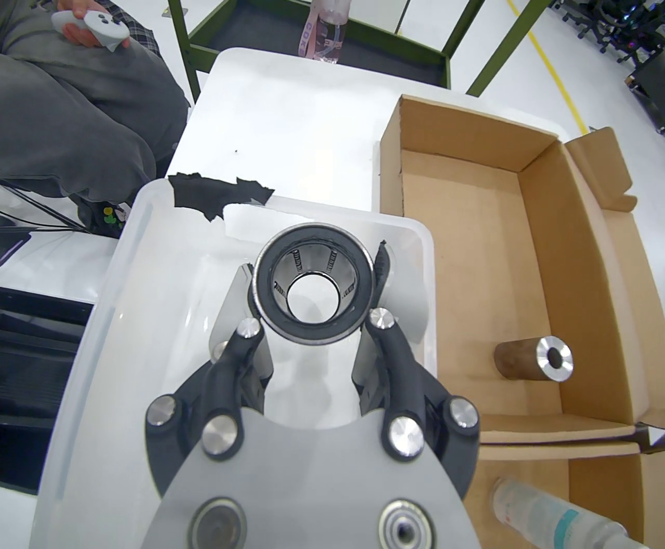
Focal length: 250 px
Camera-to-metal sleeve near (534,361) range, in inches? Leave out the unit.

7.9

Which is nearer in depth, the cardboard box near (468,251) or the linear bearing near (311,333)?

linear bearing

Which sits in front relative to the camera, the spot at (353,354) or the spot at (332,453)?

spot at (332,453)

